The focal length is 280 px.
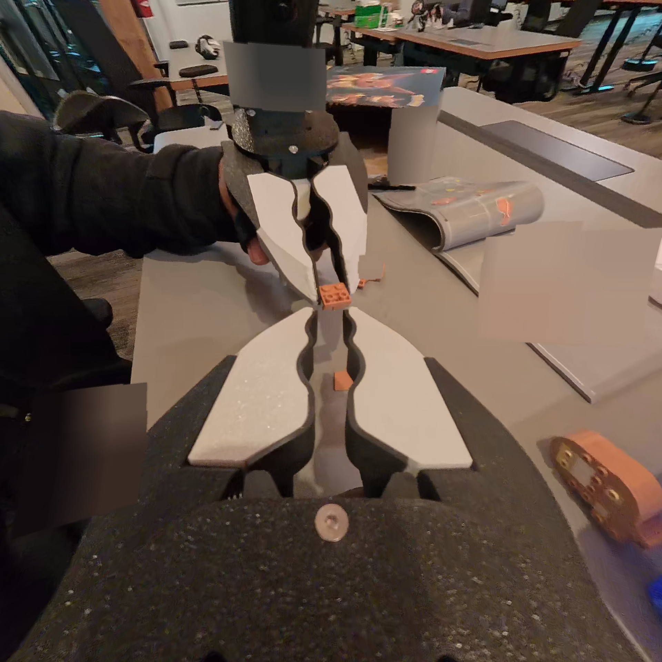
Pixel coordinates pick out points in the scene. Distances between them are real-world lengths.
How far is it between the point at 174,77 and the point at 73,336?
1763 mm

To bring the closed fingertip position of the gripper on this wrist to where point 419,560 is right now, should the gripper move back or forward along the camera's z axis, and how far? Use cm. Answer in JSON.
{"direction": "back", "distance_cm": 9.9}

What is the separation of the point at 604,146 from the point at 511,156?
6.53 inches

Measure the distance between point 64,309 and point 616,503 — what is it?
42.9 centimetres

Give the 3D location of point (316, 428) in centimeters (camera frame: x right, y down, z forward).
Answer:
(-1.0, 7.0, 19.8)

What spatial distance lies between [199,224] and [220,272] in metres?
0.052

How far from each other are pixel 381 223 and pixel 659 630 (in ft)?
1.212

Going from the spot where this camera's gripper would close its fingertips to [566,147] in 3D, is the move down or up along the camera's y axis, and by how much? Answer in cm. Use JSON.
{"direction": "up", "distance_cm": 30.3}

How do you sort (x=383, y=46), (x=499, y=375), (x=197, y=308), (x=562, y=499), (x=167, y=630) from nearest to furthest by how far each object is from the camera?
(x=167, y=630)
(x=562, y=499)
(x=499, y=375)
(x=197, y=308)
(x=383, y=46)

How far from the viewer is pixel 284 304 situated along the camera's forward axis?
274mm

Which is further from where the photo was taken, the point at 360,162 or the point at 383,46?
the point at 383,46

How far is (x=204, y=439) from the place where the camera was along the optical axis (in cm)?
6.8

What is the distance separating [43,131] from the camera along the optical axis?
27.6 centimetres

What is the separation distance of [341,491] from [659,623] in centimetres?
16.2

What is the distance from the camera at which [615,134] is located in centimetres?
258.2

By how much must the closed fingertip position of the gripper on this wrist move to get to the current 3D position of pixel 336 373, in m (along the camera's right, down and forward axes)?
(0.004, 0.043, 0.077)

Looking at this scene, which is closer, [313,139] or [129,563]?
[129,563]

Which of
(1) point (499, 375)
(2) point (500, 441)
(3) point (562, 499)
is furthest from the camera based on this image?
(1) point (499, 375)

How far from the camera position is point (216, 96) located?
3.480m

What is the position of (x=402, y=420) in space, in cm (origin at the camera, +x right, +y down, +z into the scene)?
(1.9, 2.4, 7.3)

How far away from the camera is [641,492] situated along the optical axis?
13.6 centimetres

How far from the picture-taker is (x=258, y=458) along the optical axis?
0.064 m

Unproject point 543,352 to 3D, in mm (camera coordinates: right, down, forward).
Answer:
(172, 18, 225)

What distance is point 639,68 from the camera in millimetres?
3652

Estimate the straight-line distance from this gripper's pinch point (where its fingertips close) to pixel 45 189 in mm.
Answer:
347

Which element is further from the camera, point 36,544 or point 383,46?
point 383,46

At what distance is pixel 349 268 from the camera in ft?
0.539
